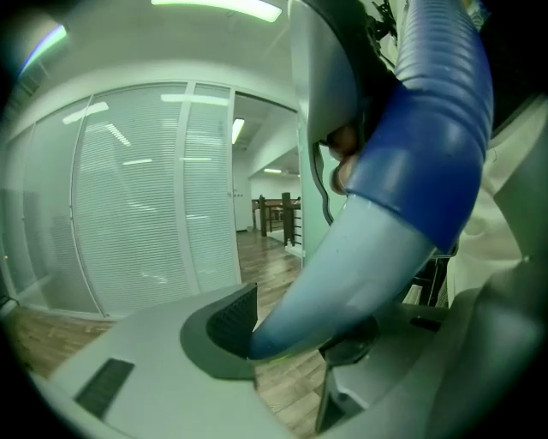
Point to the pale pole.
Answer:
[360,258]

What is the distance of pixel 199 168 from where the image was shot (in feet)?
3.37

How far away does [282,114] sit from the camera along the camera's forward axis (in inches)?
99.32

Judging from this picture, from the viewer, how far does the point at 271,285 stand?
1619mm

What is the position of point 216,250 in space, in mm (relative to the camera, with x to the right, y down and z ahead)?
(-601, 304, 1177)

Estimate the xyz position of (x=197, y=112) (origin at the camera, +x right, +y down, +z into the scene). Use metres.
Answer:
(-0.781, -1.045, 0.921)

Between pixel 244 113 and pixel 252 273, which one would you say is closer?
pixel 252 273

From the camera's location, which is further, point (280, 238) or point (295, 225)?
point (280, 238)

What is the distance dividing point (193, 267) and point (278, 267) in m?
1.42

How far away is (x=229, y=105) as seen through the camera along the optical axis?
41.76 inches

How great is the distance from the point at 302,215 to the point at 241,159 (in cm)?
430.7

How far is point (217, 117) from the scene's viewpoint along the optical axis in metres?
1.03

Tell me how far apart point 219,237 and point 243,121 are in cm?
285.2

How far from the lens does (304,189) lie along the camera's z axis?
163.7 cm

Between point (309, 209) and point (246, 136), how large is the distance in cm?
407.4

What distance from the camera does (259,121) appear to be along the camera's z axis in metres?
3.25

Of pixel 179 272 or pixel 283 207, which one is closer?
pixel 179 272

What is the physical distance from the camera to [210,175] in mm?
1086
